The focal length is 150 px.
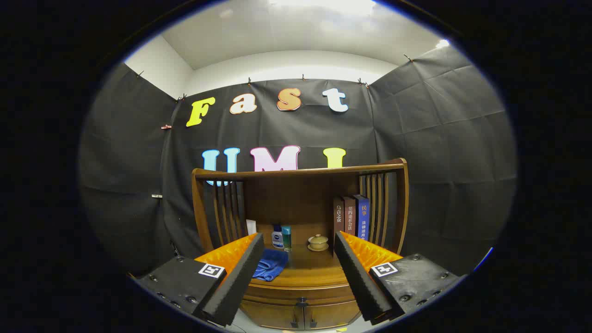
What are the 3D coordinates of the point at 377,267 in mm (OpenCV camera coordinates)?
(45, 63, 62)

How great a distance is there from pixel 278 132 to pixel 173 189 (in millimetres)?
1048

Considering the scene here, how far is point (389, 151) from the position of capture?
1.001 m

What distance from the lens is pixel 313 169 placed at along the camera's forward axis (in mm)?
323

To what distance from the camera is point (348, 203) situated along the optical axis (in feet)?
1.616

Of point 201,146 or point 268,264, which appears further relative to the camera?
point 201,146

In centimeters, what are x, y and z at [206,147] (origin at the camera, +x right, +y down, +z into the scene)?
(-73.4, -23.0, 101.6)

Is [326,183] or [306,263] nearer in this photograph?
[306,263]

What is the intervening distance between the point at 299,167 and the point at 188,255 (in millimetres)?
1411

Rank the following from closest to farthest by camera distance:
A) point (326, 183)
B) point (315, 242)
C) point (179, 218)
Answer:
point (315, 242) < point (326, 183) < point (179, 218)

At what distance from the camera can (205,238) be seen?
0.319 meters

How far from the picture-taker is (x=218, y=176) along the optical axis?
12.99 inches

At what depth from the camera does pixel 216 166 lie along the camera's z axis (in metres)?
1.006

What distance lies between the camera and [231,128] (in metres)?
1.044

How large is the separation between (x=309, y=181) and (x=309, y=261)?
0.388 meters

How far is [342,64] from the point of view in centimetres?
122.2

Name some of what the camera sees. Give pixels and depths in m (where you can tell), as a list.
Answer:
- countertop (314,268): 0.421 m
- curved wooden rail (301,172): 0.323 m
- crumpled blue cloth (271,265): 0.378 m
- saucer (318,249): 0.548 m
- small dark knob (301,303)

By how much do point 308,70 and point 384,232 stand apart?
1613mm
